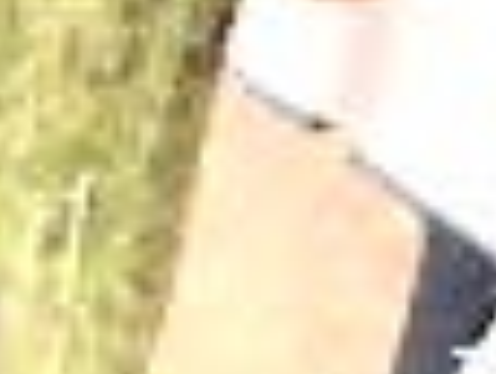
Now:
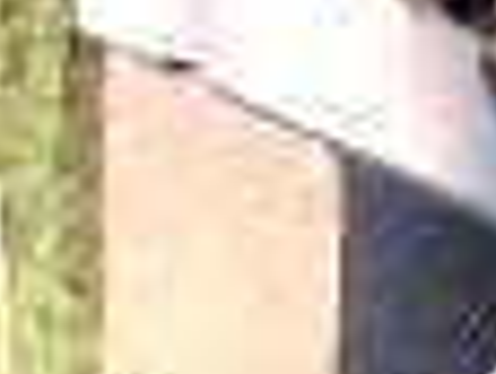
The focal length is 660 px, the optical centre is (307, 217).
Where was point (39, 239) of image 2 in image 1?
[116, 233]
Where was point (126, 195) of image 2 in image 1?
[211, 210]
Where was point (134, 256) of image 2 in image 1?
[206, 269]
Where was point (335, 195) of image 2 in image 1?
[414, 252]
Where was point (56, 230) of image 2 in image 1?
[135, 229]
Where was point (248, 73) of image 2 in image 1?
[387, 146]
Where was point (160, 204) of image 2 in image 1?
[242, 226]
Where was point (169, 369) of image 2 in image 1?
out of view
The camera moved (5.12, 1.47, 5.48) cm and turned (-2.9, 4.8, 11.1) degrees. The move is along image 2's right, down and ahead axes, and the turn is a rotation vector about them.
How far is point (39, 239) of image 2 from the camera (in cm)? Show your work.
Same point in image 1: (116, 233)
Lens distortion: too large to triangulate
Depth by eye ~ 182.2 cm
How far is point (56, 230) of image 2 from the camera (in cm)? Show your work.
Same point in image 1: (135, 229)
Lens distortion: too large to triangulate
Depth by eye ~ 174.9 cm
